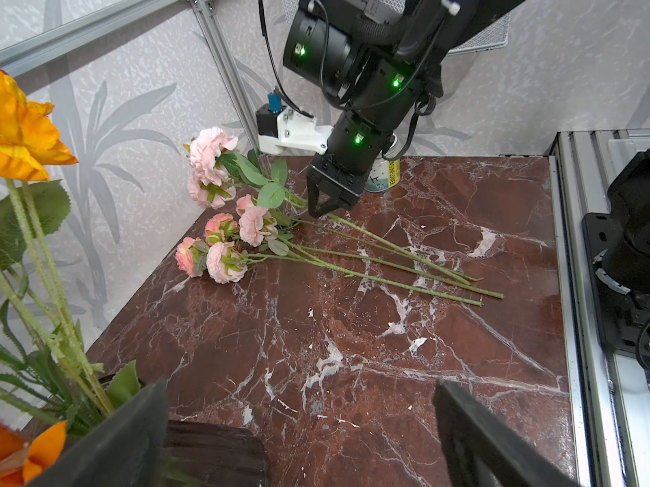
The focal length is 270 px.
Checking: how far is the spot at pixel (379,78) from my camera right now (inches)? ~9.7 in
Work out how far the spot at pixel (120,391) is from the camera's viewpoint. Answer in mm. ~181 mm
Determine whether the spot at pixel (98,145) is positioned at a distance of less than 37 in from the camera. yes
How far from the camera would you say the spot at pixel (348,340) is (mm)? ~398 mm
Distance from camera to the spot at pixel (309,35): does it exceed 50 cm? no
